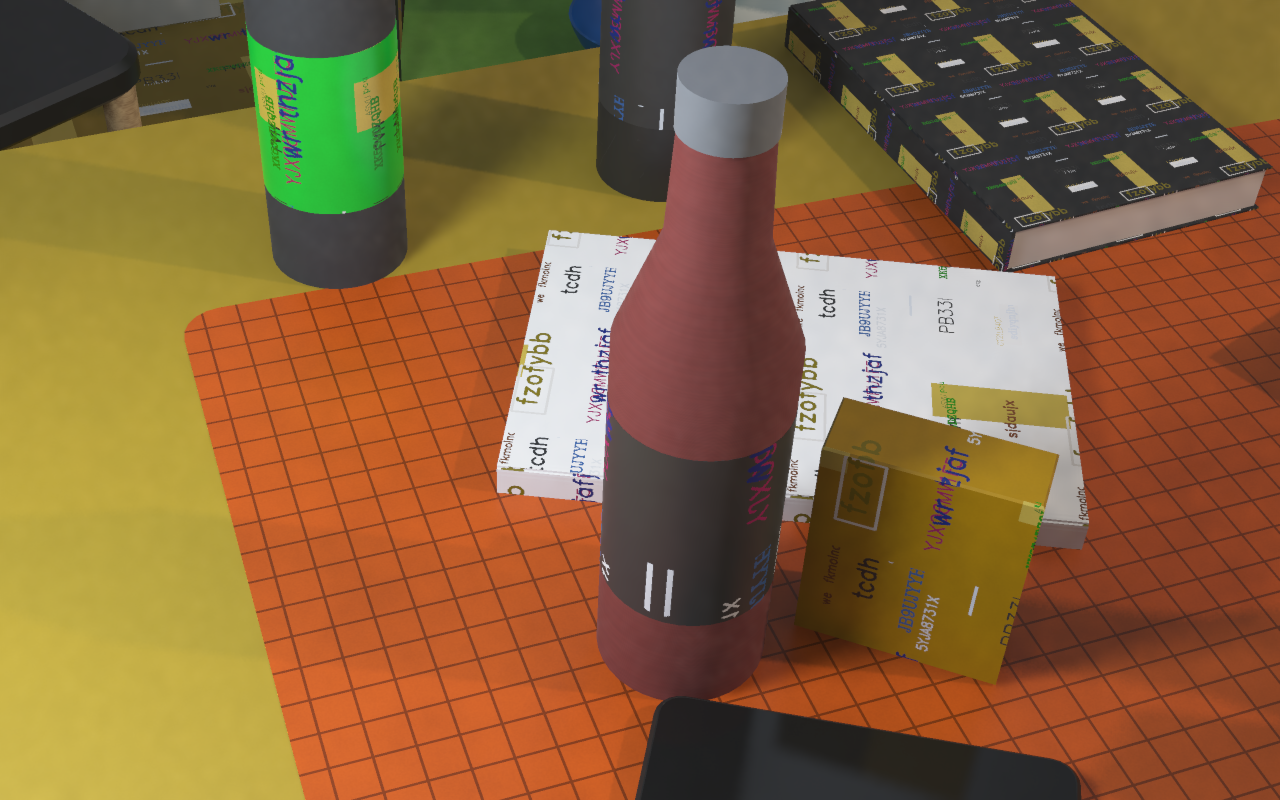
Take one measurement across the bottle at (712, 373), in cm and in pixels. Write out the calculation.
True span ≈ 5.8 cm
Edge pixels: (609, 368), (801, 378)
Span in pixels = √((801 - 609)² + (378 - 368)²) = 192 px
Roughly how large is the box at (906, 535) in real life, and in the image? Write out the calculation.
True span ≈ 7.3 cm
Edge pixels: (812, 509), (1027, 569)
Span in pixels = √((1027 - 812)² + (569 - 509)²) = 223 px
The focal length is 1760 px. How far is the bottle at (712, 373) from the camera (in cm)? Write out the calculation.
Depth = focal length × true span / span in pixels = 1760 × 5.8 / 192 = 53.2 cm
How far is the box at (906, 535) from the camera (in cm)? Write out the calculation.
Depth = focal length × true span / span in pixels = 1760 × 7.3 / 223 = 57.6 cm
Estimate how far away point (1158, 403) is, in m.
0.737
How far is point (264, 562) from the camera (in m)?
0.647
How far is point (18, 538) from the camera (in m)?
0.651
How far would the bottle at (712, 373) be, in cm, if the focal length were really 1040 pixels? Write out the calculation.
Depth = focal length × true span / span in pixels = 1040 × 5.8 / 192 = 31.4 cm
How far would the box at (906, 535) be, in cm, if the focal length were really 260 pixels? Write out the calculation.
Depth = focal length × true span / span in pixels = 260 × 7.3 / 223 = 8.5 cm
